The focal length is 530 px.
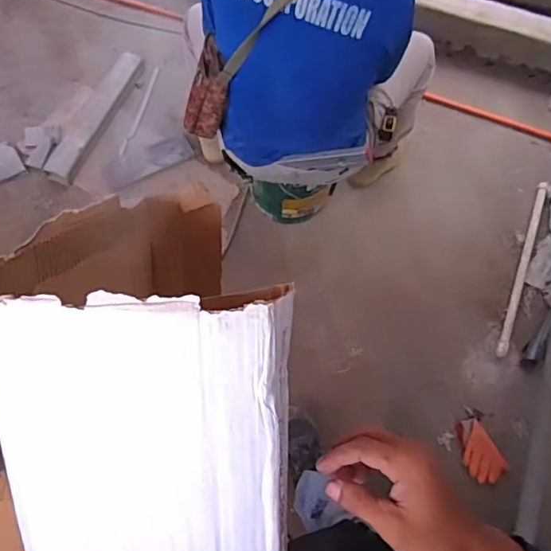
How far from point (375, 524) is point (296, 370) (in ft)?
3.712

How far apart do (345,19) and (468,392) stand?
1.059 metres

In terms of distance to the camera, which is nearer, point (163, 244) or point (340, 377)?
point (163, 244)

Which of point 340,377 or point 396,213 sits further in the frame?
point 396,213

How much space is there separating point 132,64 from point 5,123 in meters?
0.492

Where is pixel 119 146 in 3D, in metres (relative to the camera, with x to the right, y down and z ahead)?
(-0.535, -0.436, 1.827)

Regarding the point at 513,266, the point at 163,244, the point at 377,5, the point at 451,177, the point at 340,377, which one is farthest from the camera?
the point at 451,177

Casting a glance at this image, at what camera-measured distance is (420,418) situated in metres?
1.492

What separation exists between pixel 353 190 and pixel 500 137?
1.882ft

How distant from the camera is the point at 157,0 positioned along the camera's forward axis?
7.025ft

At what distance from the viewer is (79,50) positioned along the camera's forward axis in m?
1.989

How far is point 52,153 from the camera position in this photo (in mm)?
1806

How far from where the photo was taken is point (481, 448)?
4.619 ft

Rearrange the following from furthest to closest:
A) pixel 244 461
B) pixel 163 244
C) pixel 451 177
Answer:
1. pixel 451 177
2. pixel 163 244
3. pixel 244 461

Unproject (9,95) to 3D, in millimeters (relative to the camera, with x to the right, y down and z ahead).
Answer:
(-947, -634, 1902)

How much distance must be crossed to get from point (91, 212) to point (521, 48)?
6.123 ft

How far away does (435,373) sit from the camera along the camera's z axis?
1549 millimetres

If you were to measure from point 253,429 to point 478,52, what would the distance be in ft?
6.759

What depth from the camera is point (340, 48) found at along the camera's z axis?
105.1 cm

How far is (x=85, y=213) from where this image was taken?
51.8 centimetres

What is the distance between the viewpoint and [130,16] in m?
2.049

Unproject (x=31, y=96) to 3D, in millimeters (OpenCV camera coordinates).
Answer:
(-875, -635, 1913)

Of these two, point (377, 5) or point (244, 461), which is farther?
point (377, 5)
